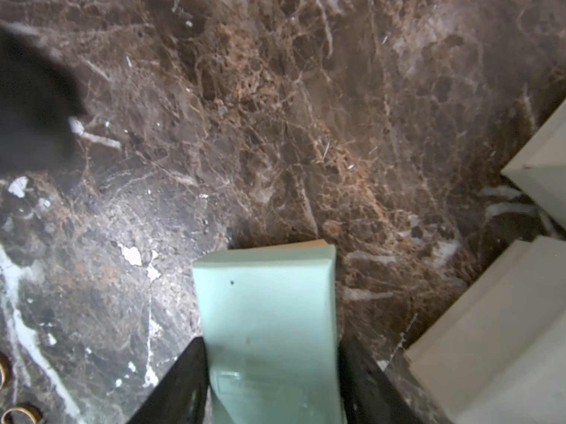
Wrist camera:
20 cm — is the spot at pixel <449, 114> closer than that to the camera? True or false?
true

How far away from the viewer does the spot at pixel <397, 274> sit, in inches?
5 in, roughly.

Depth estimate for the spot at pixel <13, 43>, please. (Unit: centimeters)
Roughly 11 cm from the viewpoint.

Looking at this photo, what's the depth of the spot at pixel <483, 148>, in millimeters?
I'd say 118 mm.

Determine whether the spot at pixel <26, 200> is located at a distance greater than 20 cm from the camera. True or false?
false

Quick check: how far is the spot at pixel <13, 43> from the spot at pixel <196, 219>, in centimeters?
It comes to 12 cm.

